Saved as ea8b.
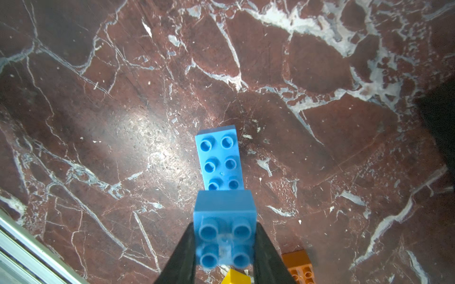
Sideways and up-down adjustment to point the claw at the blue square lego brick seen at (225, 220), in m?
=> 0.000 m to the right, 0.019 m up
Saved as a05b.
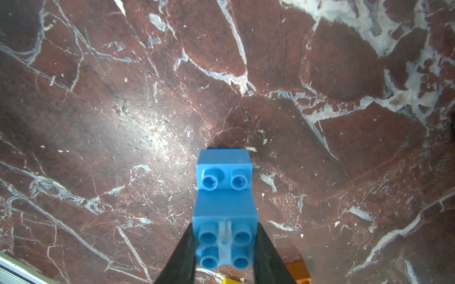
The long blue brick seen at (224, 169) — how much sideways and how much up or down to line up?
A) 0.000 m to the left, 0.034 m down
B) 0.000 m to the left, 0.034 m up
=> B
